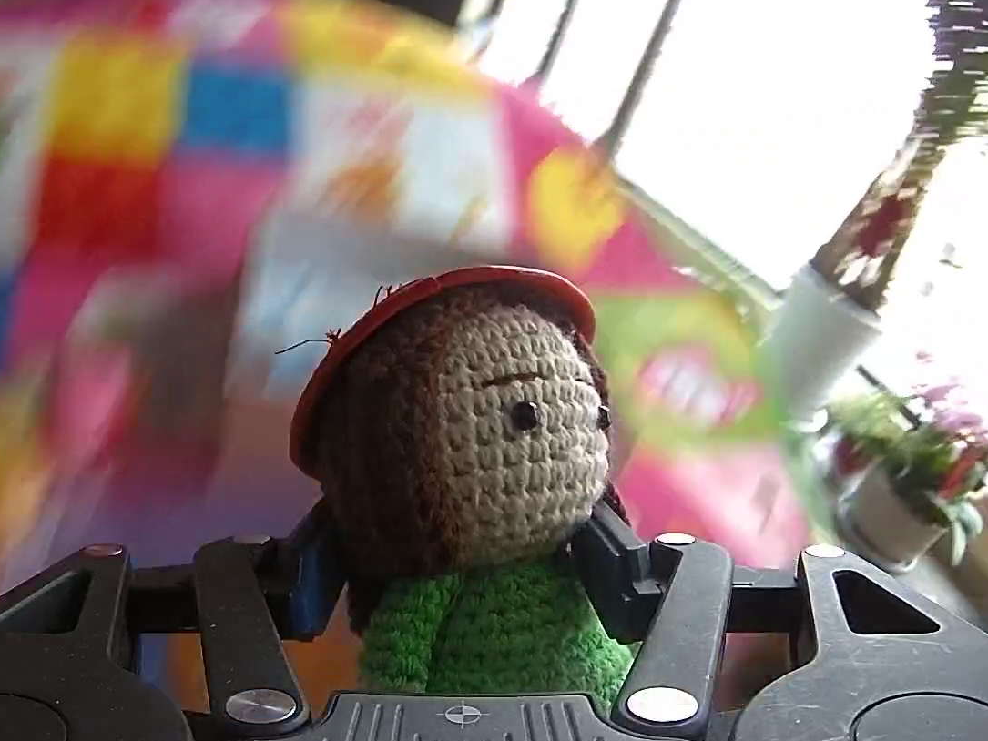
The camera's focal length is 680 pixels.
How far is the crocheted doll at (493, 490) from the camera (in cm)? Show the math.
Physical span ≈ 5.0 cm
Edge pixels: (327, 506), (607, 480)
Span in pixels = √((607 − 327)² + (506 − 480)²) = 281 px
Distance from the camera = focal length × physical span / span in pixels = 680 × 5.0 / 281 = 12.1 cm
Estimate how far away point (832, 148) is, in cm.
206.6
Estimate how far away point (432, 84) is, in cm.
59.8
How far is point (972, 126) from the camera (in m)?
1.253
